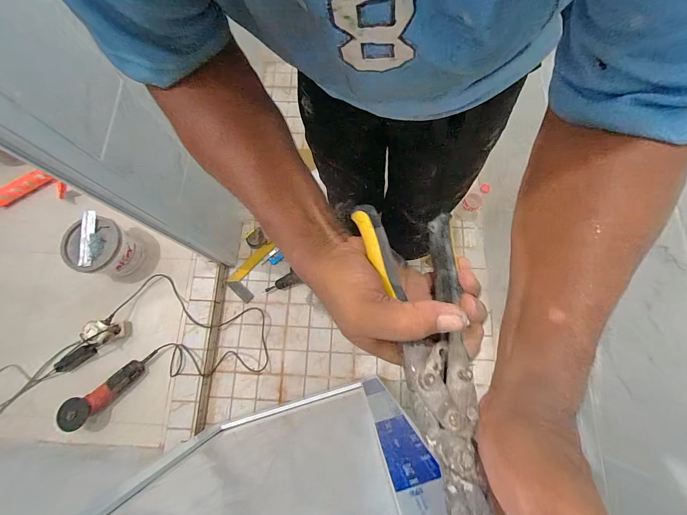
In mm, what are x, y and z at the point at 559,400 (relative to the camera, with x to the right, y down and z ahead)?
(128, 85, 181)

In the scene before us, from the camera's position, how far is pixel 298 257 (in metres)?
0.247

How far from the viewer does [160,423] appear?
1.094m

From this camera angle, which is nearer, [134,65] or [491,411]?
[491,411]

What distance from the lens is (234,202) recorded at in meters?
1.212

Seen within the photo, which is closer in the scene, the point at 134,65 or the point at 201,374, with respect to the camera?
the point at 134,65

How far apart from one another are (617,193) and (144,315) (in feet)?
4.477

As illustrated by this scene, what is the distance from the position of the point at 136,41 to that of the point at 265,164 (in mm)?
128

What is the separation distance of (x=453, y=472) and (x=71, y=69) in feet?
2.339

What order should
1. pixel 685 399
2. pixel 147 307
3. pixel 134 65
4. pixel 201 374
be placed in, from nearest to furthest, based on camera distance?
pixel 134 65 → pixel 685 399 → pixel 201 374 → pixel 147 307

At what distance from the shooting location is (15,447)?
1.020 m

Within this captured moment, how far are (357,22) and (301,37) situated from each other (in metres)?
0.058

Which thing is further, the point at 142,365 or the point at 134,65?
the point at 142,365

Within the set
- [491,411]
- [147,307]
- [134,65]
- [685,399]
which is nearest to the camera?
[491,411]

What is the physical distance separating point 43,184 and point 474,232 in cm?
189.3

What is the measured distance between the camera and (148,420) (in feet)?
3.531

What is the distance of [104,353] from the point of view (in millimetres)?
1073

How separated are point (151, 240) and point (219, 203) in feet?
1.333

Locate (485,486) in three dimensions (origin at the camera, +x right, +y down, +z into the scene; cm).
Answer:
(9.0, 14.5, 19.4)

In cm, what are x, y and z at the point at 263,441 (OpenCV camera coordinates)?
(-24.7, 56.7, 94.3)

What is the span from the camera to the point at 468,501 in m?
0.193

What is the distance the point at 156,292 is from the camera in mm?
1191

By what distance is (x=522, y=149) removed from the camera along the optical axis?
984 millimetres
